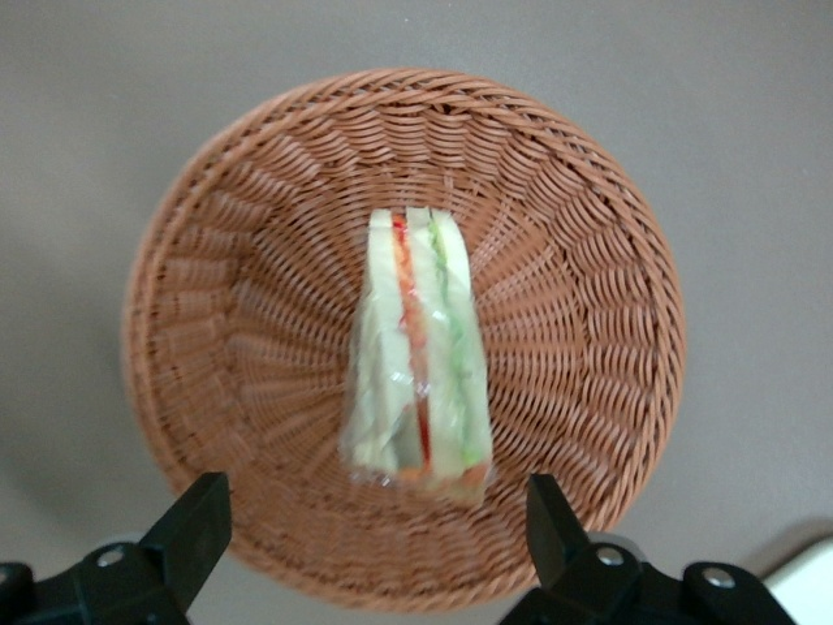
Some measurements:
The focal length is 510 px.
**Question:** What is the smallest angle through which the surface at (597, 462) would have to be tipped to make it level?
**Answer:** 59°.

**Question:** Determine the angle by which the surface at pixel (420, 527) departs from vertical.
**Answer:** 46°.

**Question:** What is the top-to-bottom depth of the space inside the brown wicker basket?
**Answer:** 1.9 in.

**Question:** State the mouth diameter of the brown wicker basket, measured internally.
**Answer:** 10.8 in.

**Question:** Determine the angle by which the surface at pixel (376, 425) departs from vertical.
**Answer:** 28°.

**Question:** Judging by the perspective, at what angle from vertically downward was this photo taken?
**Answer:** 10°.

